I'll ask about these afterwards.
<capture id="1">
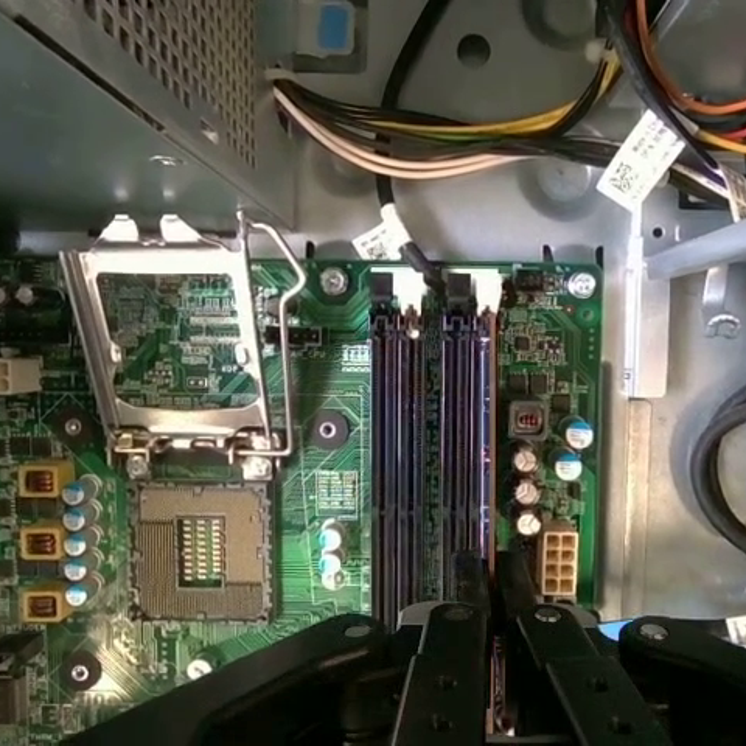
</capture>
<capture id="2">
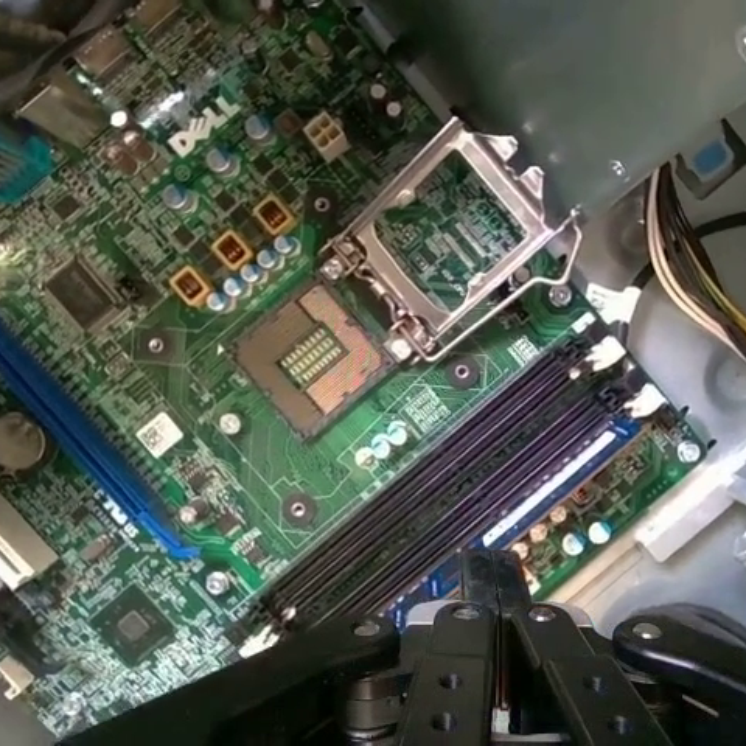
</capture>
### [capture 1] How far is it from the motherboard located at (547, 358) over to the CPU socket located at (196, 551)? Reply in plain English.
The actual distance between the motherboard located at (547, 358) and the CPU socket located at (196, 551) is close to 0.119 metres.

